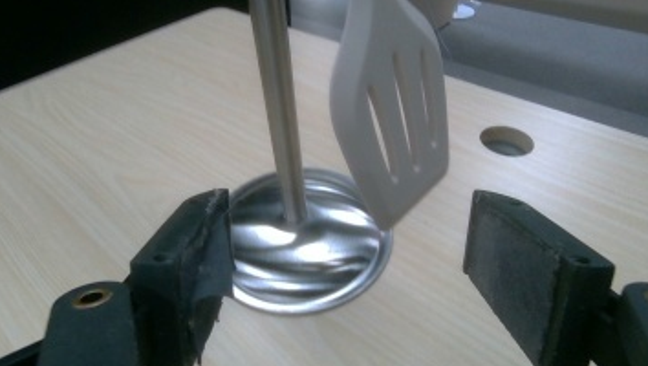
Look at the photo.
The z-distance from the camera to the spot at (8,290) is 286 mm.
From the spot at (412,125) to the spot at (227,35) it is 483 mm.
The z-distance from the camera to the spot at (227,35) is 596 mm.
